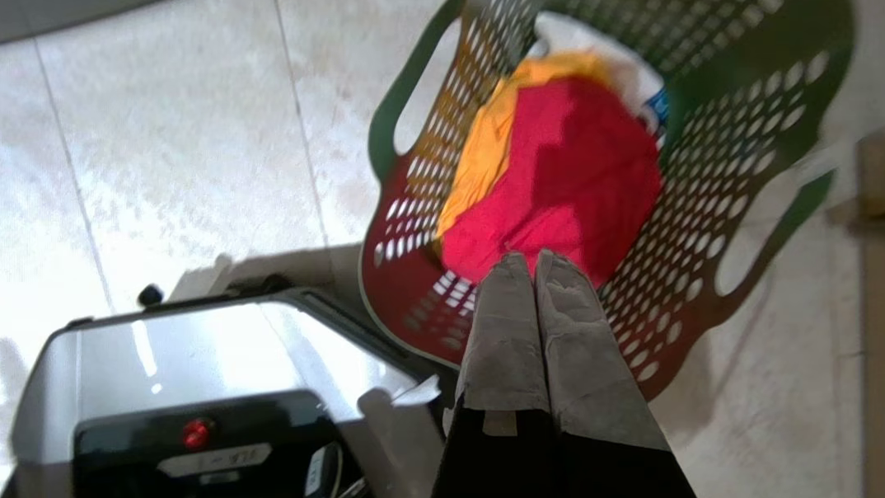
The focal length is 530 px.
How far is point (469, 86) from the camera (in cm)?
50.1
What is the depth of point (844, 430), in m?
0.758
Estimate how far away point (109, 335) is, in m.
0.516
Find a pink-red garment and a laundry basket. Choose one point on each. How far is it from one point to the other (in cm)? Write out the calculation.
Pink-red garment: at (568, 203), depth ≈ 59.3 cm
Laundry basket: at (747, 50), depth ≈ 47.3 cm
Offset across the image ≈ 18.5 cm
Depth offset = 59.3 - 47.3 = 12.0 cm
Distance = √(offset across the image² + depth offset²) = √(18.5² + 12.0²) = 22.1 cm
